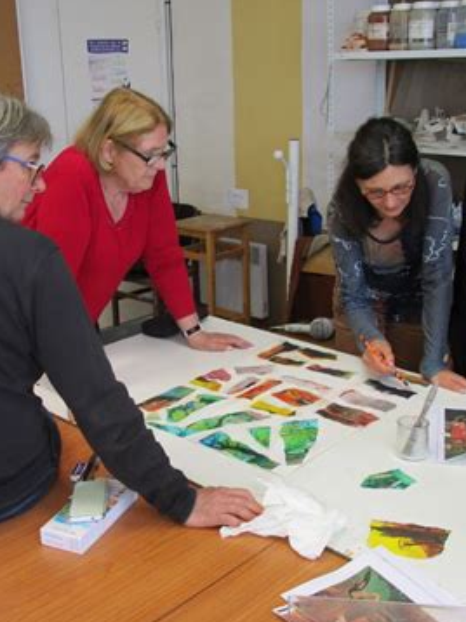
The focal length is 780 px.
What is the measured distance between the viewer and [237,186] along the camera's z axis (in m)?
4.46

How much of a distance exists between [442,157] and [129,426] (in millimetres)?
2551

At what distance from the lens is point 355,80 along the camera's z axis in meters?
3.69

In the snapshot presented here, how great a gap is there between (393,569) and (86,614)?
18.1 inches

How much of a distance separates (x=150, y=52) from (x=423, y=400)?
135 inches

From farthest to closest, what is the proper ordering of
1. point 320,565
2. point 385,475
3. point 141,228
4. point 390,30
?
1. point 390,30
2. point 141,228
3. point 385,475
4. point 320,565

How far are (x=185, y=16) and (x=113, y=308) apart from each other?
177 cm

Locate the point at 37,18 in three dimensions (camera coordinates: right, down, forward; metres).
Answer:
(-1.03, -1.54, 4.03)

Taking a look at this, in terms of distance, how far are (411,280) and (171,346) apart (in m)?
0.68

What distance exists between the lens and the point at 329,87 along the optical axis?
373 centimetres

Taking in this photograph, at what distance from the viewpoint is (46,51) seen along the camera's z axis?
410 centimetres

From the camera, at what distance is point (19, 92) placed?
4.05 meters

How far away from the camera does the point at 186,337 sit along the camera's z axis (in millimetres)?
2165

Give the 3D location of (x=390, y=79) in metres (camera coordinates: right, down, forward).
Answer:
(0.72, -1.06, 3.55)

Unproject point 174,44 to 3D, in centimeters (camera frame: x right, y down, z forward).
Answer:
(-35, -161, 465)

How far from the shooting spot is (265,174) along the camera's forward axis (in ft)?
14.1

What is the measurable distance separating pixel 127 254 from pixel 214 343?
1.09ft

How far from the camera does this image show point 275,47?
160 inches

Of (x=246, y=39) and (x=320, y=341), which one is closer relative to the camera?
(x=320, y=341)

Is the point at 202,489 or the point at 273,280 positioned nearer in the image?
the point at 202,489

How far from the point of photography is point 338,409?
1732mm

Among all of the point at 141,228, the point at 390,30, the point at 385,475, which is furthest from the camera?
the point at 390,30

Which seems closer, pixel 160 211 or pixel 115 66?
pixel 160 211
